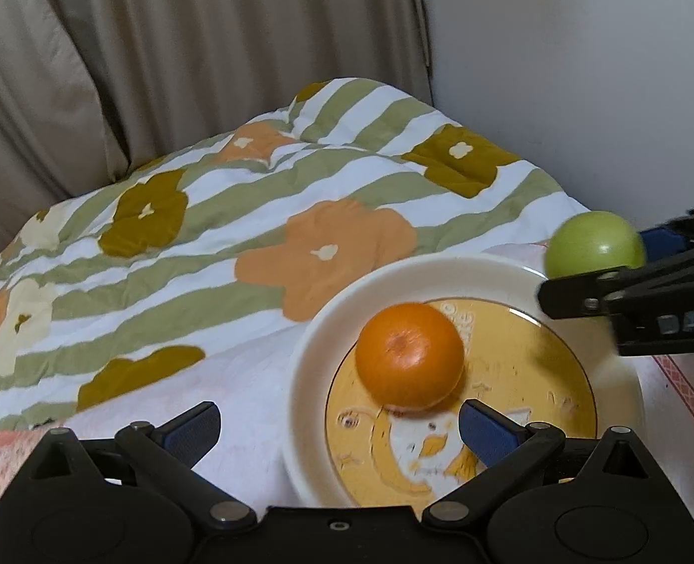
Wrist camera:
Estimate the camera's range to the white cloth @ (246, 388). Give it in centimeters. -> 23.2 centimeters
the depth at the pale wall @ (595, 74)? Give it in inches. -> 22.1 inches
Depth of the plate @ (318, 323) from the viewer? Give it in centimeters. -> 21.7 centimeters
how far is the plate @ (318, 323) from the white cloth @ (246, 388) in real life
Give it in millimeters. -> 69 millimeters
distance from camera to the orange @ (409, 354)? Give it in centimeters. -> 17.9 centimeters
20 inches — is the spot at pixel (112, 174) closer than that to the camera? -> no
